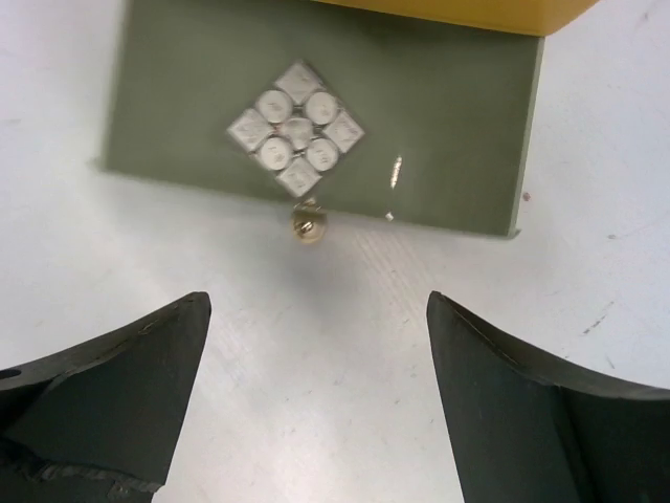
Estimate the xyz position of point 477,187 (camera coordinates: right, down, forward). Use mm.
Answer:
(82, -41, 235)

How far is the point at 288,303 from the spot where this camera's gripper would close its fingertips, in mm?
154

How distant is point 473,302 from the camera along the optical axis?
12.04 inches

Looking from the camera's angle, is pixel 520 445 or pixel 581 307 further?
pixel 581 307

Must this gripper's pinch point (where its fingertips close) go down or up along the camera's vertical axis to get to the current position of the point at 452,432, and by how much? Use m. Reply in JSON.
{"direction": "down", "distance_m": 0.035}

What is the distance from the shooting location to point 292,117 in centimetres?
25.5

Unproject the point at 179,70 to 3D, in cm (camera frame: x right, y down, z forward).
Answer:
(-8.7, -10.5, 22.8)

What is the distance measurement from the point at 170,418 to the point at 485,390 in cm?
8.5

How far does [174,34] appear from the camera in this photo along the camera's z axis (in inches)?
8.64

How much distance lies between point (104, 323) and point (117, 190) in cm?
9.7

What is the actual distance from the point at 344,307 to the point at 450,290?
0.080 m

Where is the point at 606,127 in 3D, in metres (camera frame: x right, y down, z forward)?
(0.205, -0.098, 0.306)

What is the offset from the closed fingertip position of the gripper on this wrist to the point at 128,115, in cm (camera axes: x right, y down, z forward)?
(-9.9, -8.9, 5.7)

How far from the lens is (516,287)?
0.307 metres

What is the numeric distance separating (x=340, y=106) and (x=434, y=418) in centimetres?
23.2

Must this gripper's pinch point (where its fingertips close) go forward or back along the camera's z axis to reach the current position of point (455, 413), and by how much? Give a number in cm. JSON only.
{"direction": "back", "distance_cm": 3.2}

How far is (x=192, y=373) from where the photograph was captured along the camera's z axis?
0.134m

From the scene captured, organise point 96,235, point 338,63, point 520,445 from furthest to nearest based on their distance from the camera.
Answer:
point 96,235 > point 338,63 > point 520,445

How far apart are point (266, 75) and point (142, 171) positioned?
0.329 ft

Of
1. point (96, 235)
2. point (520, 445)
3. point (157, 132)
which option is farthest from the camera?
point (96, 235)

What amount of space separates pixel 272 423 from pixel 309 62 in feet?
0.827

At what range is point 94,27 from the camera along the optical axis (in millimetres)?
288

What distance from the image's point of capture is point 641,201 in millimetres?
309

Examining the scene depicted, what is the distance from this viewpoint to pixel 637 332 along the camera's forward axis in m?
0.312

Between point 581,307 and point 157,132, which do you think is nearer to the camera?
point 157,132

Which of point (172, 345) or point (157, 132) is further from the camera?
point (157, 132)

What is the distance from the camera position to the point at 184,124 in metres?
0.236
